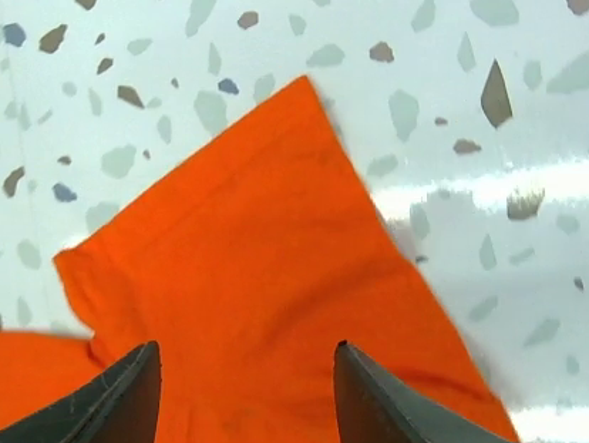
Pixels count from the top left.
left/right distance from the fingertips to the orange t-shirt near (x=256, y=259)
right by 0.004 m
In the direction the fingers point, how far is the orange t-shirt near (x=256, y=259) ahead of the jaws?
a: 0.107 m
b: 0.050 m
a
